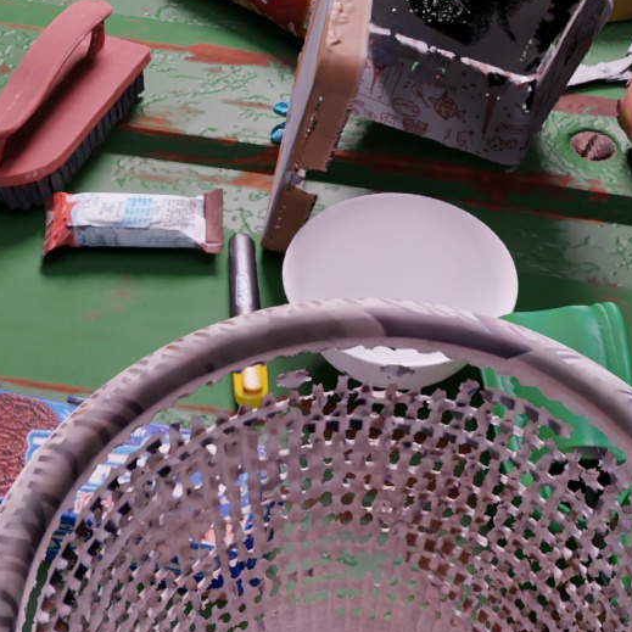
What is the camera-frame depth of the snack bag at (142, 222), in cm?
63.9
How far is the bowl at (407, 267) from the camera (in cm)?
58.2
